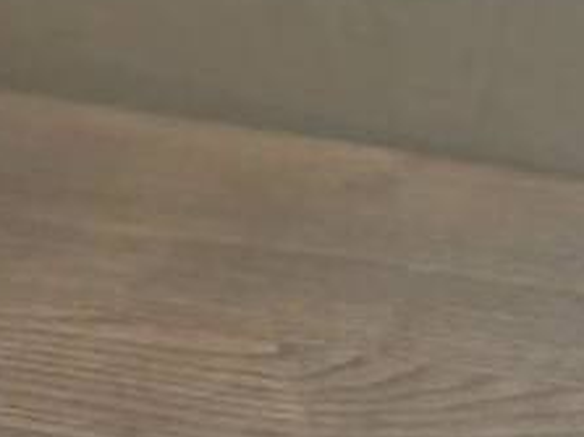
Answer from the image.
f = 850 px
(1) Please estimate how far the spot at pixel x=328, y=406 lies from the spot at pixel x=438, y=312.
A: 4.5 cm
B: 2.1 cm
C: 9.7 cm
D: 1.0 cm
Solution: C
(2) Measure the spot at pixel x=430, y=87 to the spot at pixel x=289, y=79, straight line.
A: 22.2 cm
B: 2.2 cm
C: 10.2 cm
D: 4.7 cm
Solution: C
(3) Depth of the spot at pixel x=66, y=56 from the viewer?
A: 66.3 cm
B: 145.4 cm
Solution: A
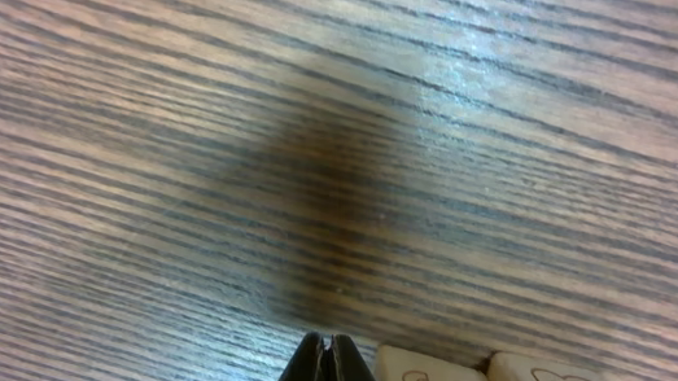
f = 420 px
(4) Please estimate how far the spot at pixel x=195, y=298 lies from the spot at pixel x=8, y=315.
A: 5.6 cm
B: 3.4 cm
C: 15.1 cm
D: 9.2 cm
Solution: A
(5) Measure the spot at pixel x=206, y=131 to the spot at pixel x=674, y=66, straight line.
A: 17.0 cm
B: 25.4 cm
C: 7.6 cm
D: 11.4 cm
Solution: D
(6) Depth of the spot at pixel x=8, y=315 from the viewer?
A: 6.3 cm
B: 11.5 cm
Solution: B
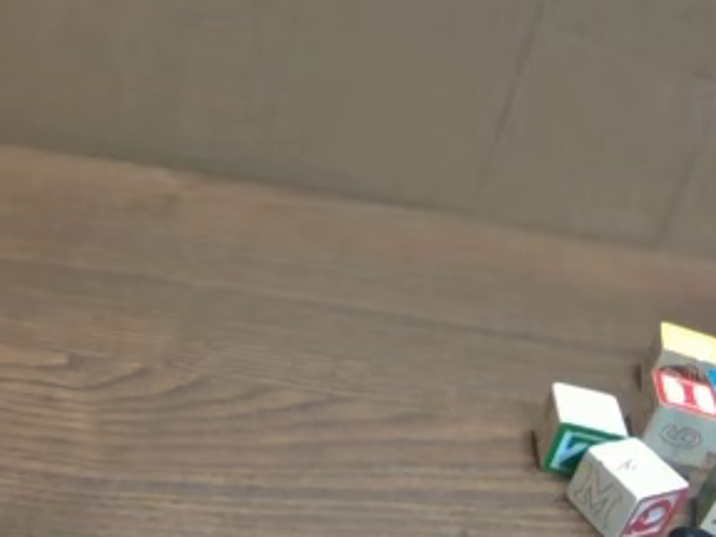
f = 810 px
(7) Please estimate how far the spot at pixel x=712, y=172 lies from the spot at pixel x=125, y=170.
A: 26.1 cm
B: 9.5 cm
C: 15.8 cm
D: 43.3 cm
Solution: D
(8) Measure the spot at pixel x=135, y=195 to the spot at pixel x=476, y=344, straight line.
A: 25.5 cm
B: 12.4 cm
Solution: A
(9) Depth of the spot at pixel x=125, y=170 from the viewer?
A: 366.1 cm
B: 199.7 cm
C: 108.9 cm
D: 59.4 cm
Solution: D
